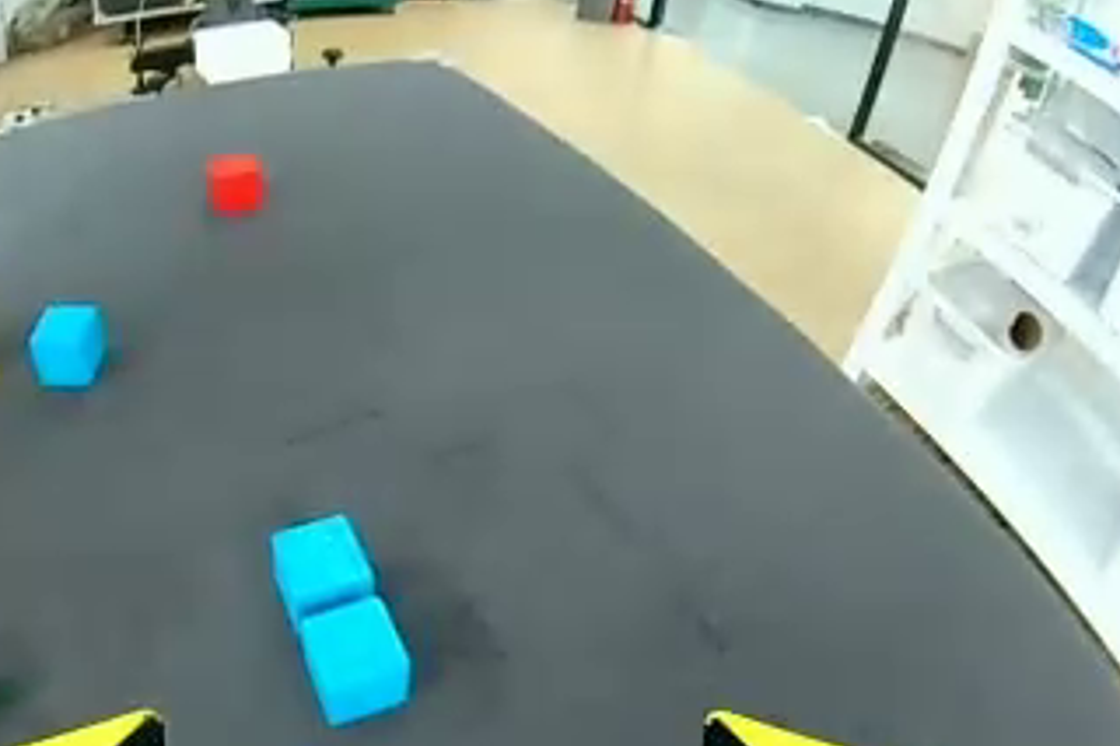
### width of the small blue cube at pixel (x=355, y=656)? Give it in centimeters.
approx. 3.1 centimeters

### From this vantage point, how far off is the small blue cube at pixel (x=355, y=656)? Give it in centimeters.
approx. 23.7 centimeters

